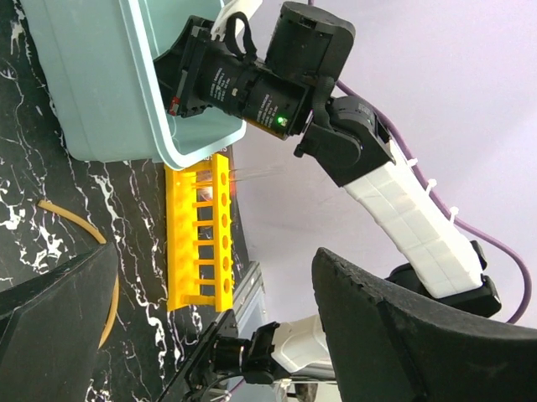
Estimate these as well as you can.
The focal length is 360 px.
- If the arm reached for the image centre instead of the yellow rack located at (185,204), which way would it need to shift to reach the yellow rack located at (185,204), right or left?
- left
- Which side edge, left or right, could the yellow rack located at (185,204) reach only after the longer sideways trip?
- right
